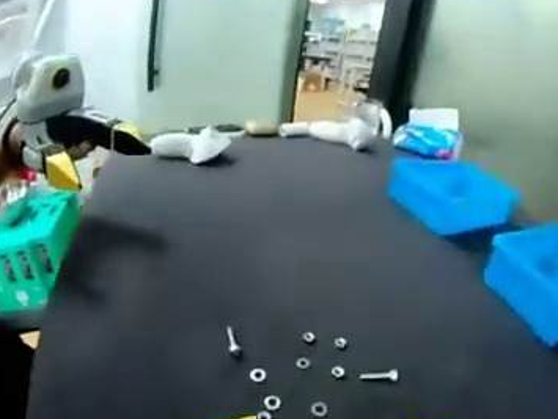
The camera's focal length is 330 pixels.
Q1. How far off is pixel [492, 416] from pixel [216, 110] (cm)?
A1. 179.1 centimetres.

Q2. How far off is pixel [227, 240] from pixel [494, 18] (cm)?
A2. 68.9 centimetres.

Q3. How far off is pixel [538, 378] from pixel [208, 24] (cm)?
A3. 181.1 centimetres.

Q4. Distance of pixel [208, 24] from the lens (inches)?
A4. 59.0 inches.

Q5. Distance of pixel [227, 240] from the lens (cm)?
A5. 33.3 centimetres.

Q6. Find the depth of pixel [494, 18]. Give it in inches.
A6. 20.3 inches.

